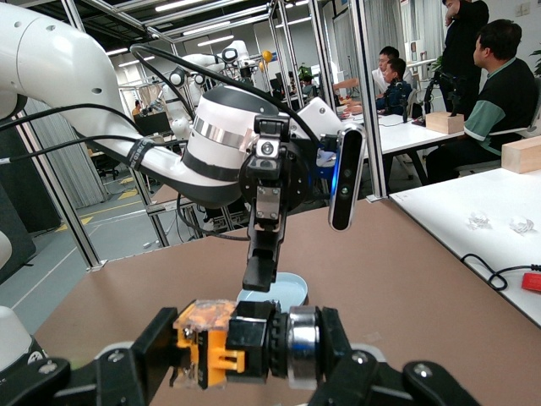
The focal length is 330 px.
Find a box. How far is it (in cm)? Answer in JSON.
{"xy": [440, 122], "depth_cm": 186.5}
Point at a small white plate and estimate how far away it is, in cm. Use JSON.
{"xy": [288, 291], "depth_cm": 84.8}
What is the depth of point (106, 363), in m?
0.108
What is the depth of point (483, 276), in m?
0.731
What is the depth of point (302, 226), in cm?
118.6
